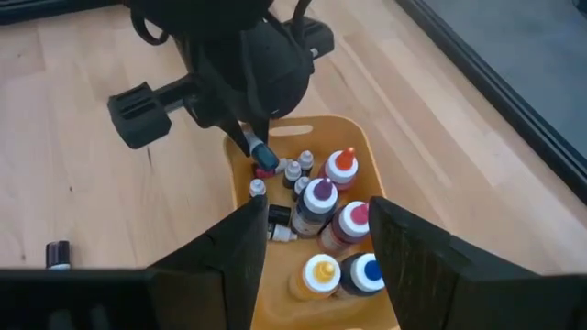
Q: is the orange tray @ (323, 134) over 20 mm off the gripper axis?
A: yes
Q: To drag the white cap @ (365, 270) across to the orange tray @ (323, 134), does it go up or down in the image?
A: up
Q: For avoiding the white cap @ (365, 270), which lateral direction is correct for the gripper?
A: left
